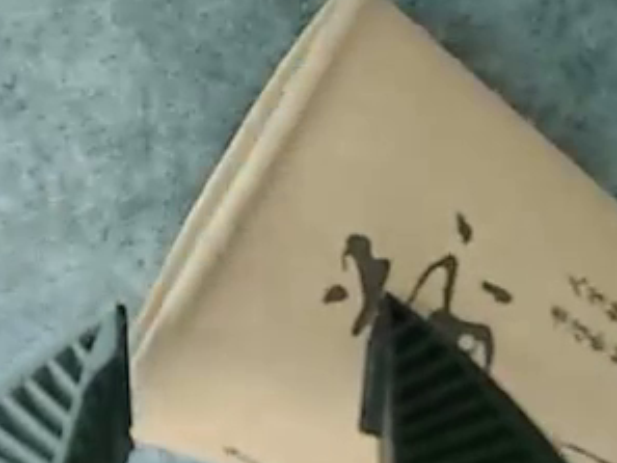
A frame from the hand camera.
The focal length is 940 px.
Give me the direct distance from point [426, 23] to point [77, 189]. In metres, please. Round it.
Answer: 0.07 m
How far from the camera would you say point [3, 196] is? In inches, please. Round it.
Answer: 7 in
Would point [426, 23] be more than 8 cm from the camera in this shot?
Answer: yes
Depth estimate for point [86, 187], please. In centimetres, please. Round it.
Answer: 18 cm
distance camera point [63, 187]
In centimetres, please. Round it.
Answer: 18 cm
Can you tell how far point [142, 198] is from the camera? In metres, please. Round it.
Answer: 0.18 m
